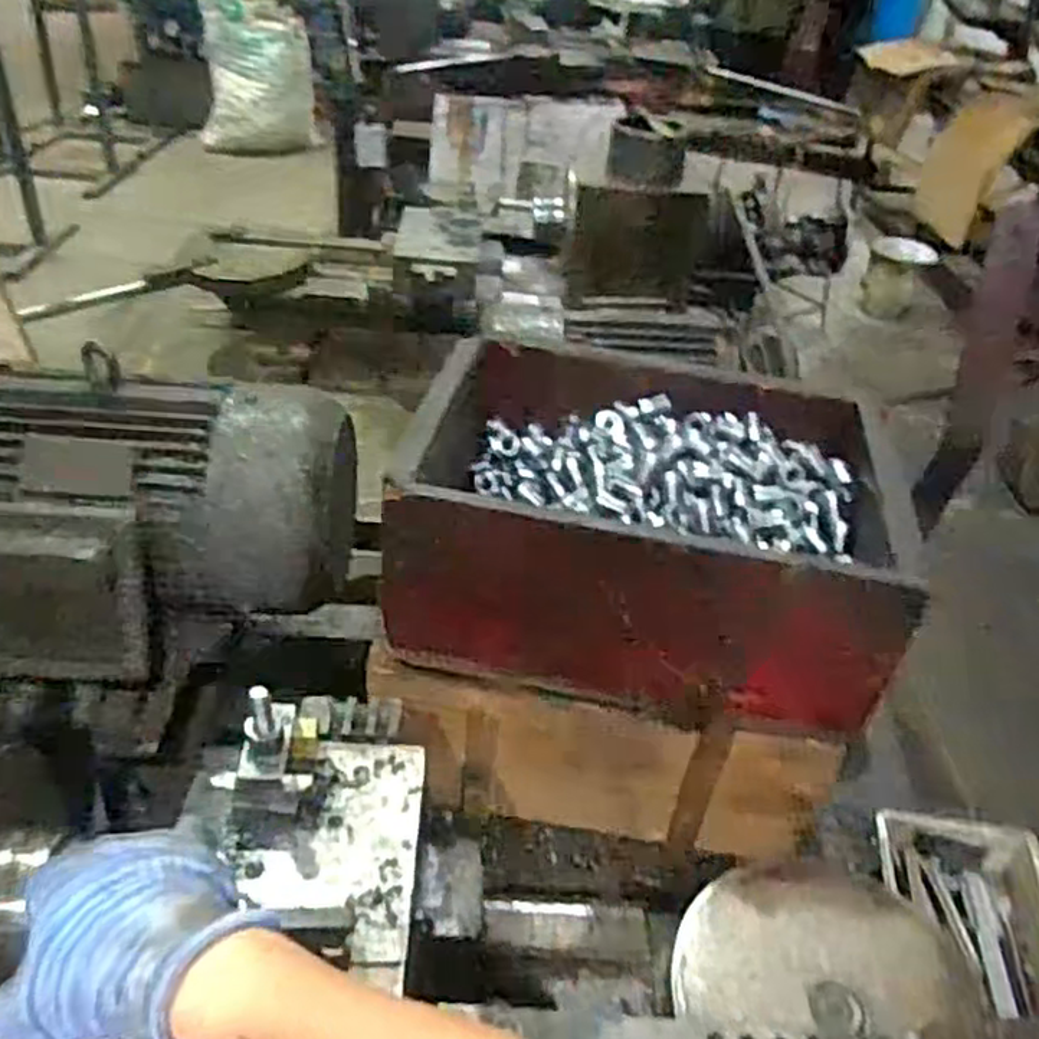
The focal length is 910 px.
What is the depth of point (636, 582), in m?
0.63
